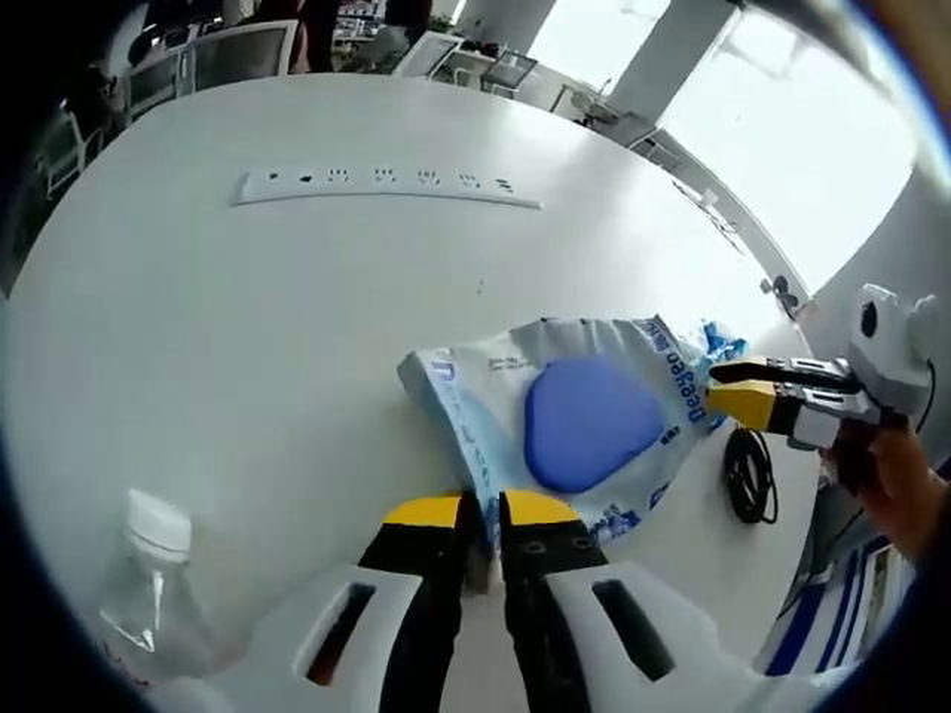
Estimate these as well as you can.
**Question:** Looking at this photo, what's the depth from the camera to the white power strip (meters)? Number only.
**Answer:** 0.194

